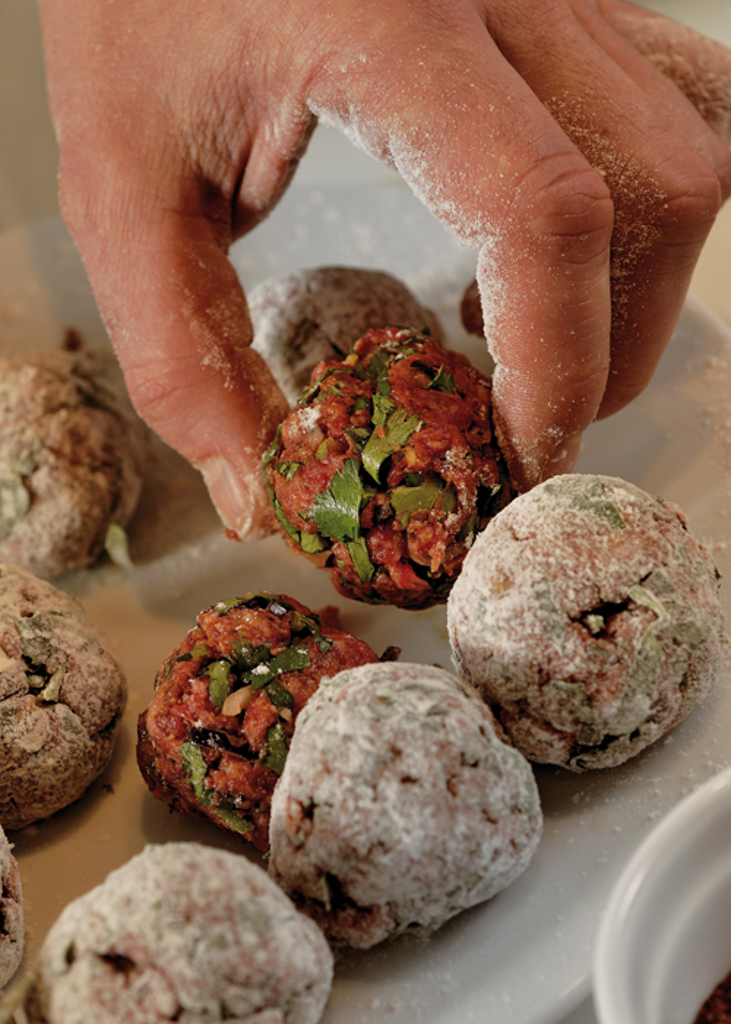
Of the raw meatball @ (180, 948) and the meatball held between fingers @ (389, 468), nearest the camera position is the raw meatball.
Of the two, the round meatball @ (588, 620) and point (163, 571), the one nearest the camera is the round meatball @ (588, 620).
Point (385, 123) lies at roughly 23.5 cm from the camera.
Point (518, 537) has a depth from the camera of 21.8 cm.
Point (579, 182) lies at roughly 22.3 cm from the camera.
A straight line from the round meatball @ (588, 620) to the raw meatball @ (180, 948) would be 7.7 cm long.
